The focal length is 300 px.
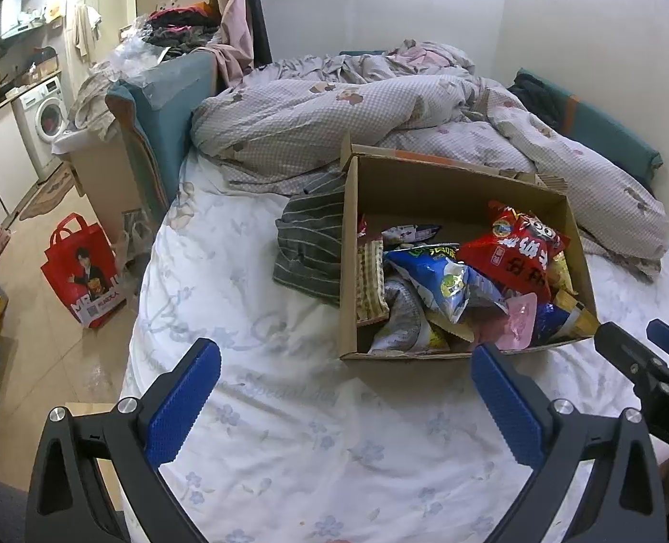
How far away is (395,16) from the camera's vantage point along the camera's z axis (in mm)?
1091

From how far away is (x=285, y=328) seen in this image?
1.038ft

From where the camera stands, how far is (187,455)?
21.1 cm

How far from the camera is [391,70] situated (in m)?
1.04

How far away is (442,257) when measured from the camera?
25.2cm

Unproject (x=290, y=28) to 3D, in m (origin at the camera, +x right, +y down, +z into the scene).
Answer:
(-0.232, -1.207, 1.094)

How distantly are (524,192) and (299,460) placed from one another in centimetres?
37.3

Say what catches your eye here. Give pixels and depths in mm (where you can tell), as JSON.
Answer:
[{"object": "open cardboard box", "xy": [349, 258], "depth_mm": 246}, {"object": "red shopping bag", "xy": [87, 272]}, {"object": "blue bag", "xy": [439, 277], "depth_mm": 236}, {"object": "white flowered bed sheet", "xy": [266, 406], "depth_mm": 252}, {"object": "striped grey garment", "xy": [310, 244], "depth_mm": 339}, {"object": "crumpled checked duvet", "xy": [324, 119], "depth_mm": 436}]

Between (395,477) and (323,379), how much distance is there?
120mm

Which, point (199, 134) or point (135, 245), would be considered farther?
point (135, 245)

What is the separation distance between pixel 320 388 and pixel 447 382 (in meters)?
0.13

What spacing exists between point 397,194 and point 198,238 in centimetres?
29.0

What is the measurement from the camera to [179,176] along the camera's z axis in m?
0.49

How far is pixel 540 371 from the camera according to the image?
282 millimetres

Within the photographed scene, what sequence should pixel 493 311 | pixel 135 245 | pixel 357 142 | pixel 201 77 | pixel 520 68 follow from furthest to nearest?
pixel 520 68
pixel 135 245
pixel 201 77
pixel 357 142
pixel 493 311

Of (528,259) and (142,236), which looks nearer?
(528,259)

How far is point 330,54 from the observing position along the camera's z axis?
1.23 metres

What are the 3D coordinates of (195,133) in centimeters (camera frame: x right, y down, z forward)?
(-28.5, -27.7, 50.5)
